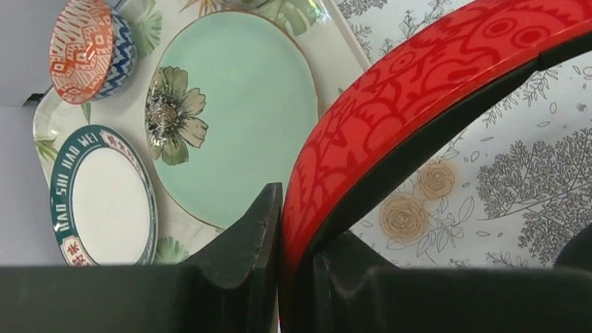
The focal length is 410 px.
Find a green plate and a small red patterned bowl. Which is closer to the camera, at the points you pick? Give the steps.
Green plate: at (230, 106), depth ≈ 38.4 cm
Small red patterned bowl: at (93, 52), depth ≈ 47.5 cm
Compare the depths: 38.4 < 47.5
Closer: green plate
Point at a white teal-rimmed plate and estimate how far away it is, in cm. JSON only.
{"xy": [104, 220], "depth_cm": 48.8}
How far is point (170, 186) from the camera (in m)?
0.408
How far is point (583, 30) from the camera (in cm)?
6.8
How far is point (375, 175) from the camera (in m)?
0.084
